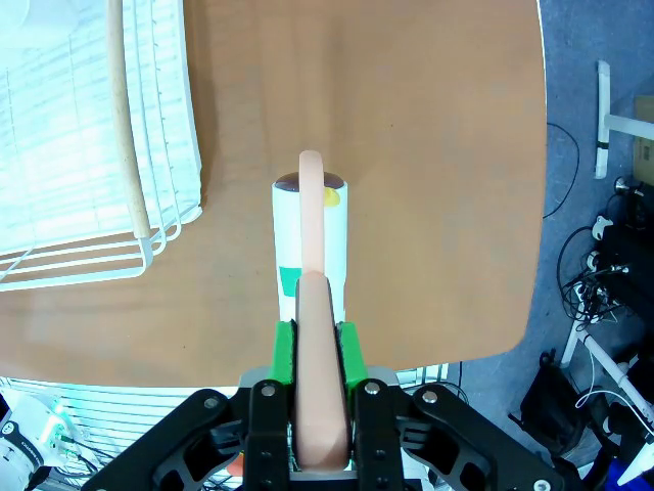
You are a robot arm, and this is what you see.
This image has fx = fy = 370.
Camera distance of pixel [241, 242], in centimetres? 40.0 cm
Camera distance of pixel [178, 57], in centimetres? 31.9 cm
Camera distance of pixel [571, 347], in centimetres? 152.1 cm
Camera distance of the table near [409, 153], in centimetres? 36.5 cm
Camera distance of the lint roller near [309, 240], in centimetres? 16.8 cm
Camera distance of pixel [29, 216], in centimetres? 38.4 cm
